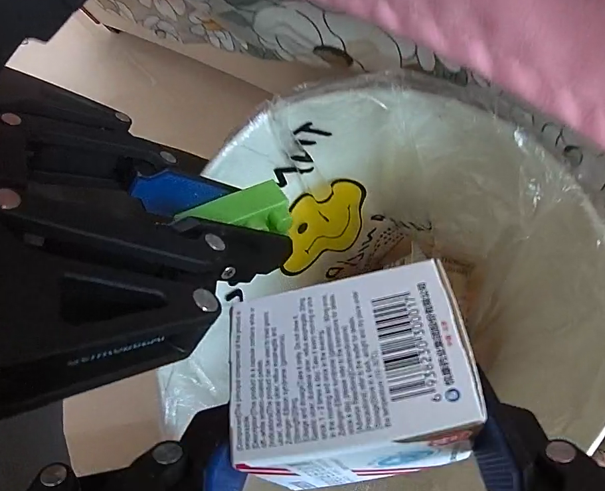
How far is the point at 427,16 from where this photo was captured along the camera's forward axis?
88 mm

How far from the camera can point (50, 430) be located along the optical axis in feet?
0.699

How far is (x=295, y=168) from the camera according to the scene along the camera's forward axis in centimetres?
27.4

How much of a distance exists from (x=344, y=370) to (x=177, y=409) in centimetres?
14.9

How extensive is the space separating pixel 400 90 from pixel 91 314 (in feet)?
0.588

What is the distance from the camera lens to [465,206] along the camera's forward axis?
0.889 ft

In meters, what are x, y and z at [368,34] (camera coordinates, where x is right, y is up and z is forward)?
(0.031, 0.110, 0.189)

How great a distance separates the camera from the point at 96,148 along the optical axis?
0.390ft

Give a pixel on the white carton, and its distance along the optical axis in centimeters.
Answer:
[348, 365], 8.3 centimeters

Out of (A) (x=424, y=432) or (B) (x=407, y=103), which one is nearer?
(A) (x=424, y=432)

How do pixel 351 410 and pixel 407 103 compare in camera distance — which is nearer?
pixel 351 410

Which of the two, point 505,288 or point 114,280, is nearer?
point 114,280

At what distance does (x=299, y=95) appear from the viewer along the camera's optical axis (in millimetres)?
219

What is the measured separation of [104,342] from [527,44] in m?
0.106

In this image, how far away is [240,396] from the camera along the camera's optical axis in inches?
3.36

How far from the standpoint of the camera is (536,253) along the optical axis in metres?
0.212

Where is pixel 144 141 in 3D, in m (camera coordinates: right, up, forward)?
(-0.059, 0.038, 0.140)
